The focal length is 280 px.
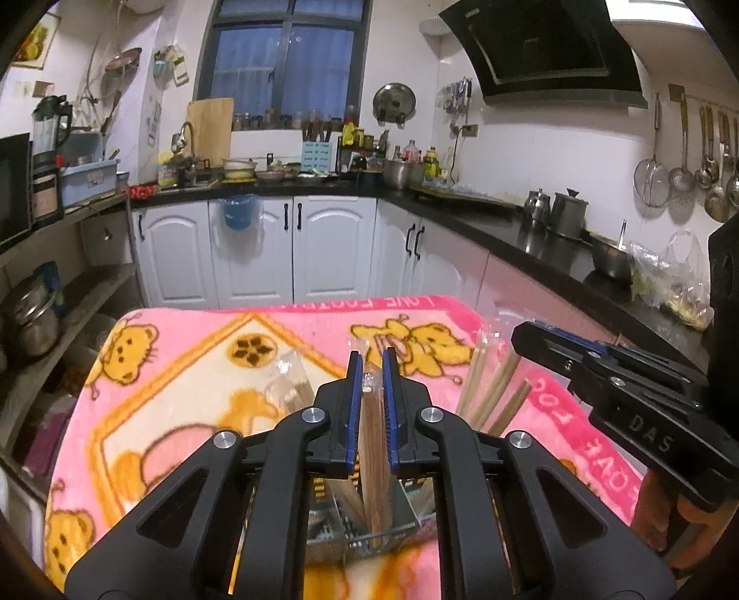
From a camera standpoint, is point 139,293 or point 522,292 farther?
point 139,293

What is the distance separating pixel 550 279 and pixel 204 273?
4.632 feet

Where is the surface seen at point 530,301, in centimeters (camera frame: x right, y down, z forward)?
(34.5, 1.6, 54.3)

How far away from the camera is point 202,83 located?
4.099 feet

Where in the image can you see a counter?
(531, 240)

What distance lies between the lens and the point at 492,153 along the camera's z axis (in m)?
1.279

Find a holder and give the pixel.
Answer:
(369, 531)

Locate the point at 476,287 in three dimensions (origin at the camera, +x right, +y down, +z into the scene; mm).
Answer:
(286, -17, 725)

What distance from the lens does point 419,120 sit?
5.574ft

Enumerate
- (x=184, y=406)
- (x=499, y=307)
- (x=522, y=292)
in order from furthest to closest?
1. (x=499, y=307)
2. (x=522, y=292)
3. (x=184, y=406)

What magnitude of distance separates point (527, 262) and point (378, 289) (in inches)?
37.51

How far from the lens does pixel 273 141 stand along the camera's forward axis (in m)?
1.537

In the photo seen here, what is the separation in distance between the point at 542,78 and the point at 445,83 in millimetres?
978

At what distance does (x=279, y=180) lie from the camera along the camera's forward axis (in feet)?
4.340

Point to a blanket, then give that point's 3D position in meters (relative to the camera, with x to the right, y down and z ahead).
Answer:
[184,369], at (-0.292, 0.121, 0.371)

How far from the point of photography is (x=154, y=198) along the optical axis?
1.004 meters

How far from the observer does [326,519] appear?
209 millimetres

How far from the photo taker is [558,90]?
0.708 metres

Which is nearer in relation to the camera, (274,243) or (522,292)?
(522,292)

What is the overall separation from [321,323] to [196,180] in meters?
1.458
